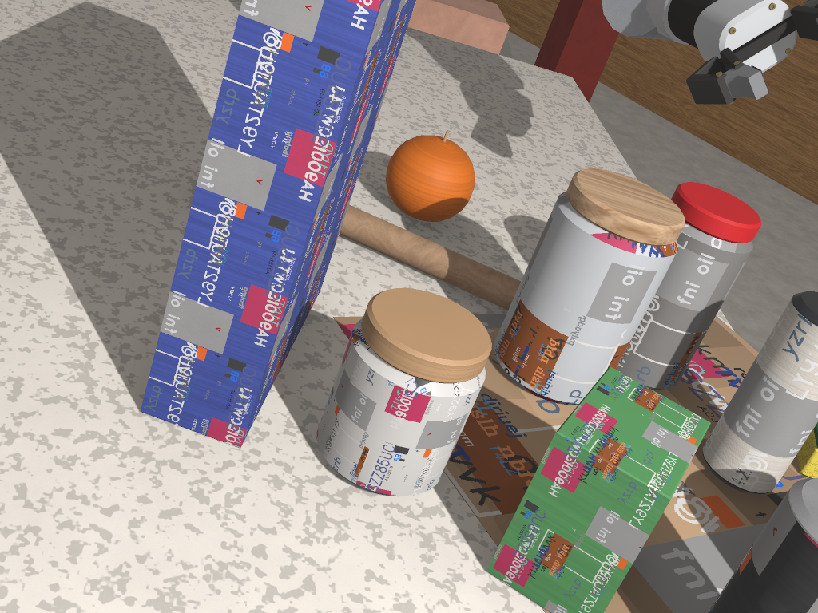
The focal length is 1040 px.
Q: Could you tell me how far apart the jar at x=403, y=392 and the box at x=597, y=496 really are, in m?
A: 0.11
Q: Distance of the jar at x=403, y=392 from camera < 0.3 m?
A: no
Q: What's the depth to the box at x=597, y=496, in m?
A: 0.50
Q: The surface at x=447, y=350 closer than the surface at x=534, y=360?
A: yes
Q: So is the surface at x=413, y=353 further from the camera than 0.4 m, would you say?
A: yes
